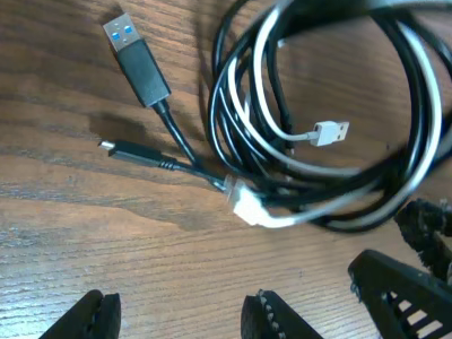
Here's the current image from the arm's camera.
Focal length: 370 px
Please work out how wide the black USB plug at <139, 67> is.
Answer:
0.015 metres
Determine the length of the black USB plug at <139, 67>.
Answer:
0.042 metres
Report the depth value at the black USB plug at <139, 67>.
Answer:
0.165 metres
